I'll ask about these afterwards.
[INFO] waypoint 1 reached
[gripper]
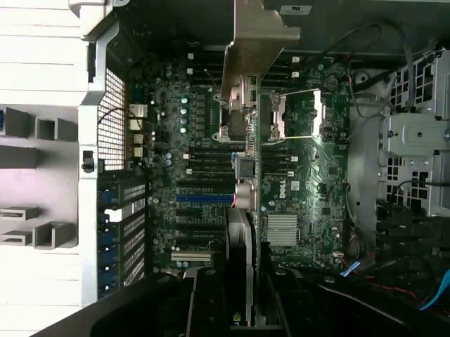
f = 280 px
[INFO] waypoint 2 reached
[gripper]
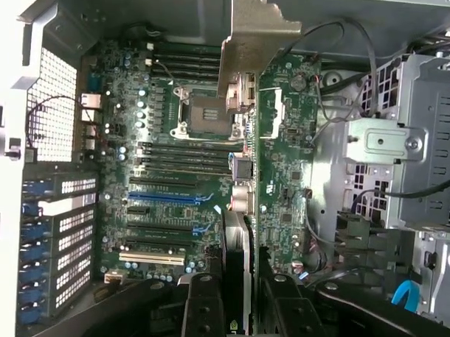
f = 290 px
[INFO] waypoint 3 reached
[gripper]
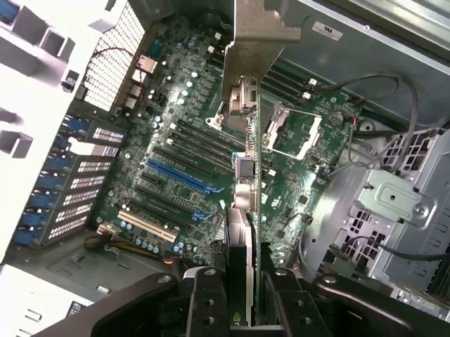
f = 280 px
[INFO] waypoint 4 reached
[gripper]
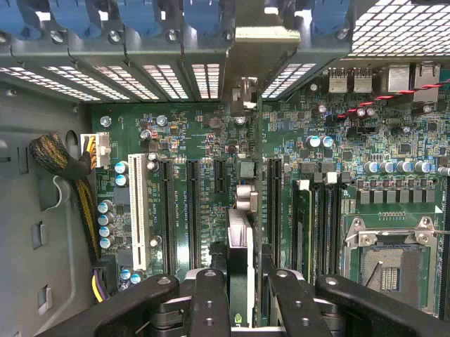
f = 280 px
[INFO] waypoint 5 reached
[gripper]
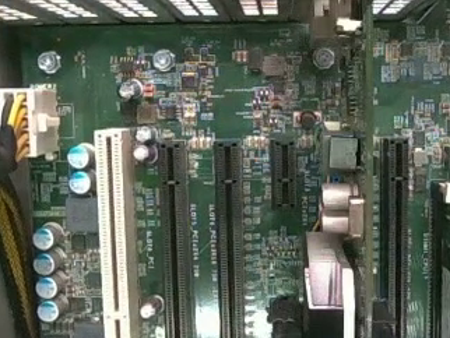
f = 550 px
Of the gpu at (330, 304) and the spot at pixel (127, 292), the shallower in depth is the gpu at (330, 304).
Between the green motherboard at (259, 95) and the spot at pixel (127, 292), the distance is eighty-six millimetres.
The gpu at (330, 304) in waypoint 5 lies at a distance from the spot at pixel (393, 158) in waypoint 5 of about ninety-three millimetres.
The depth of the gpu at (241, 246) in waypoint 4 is one hundred twenty millimetres.
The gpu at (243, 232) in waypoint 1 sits one hundred thirty-one millimetres from the camera.
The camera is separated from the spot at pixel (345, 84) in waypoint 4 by one hundred ninety-three millimetres.
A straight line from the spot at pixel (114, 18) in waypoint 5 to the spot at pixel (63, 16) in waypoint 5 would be sixteen millimetres long.
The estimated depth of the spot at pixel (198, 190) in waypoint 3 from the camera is three hundred ninety-two millimetres.
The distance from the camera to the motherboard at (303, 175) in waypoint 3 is three hundred ninety-four millimetres.
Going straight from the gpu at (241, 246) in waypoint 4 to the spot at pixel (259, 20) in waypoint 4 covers eighty-eight millimetres.
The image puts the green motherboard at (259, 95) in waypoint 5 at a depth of two hundred three millimetres.
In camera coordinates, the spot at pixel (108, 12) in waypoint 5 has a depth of one hundred eighty-three millimetres.
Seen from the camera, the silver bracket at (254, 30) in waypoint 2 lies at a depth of ninety-nine millimetres.
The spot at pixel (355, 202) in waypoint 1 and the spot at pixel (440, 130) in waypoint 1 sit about one hundred forty-five millimetres from each other.
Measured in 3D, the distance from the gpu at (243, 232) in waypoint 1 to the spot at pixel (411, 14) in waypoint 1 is three hundred five millimetres.
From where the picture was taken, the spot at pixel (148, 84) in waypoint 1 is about three hundred eighty-nine millimetres away.
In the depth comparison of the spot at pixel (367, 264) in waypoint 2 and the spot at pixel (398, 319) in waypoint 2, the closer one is the spot at pixel (398, 319) in waypoint 2.
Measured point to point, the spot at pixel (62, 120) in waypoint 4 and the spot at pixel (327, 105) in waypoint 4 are one hundred eighty-six millimetres apart.
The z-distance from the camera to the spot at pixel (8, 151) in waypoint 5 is one hundred sixty-seven millimetres.
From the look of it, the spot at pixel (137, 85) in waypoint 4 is one hundred fifty-two millimetres from the camera.
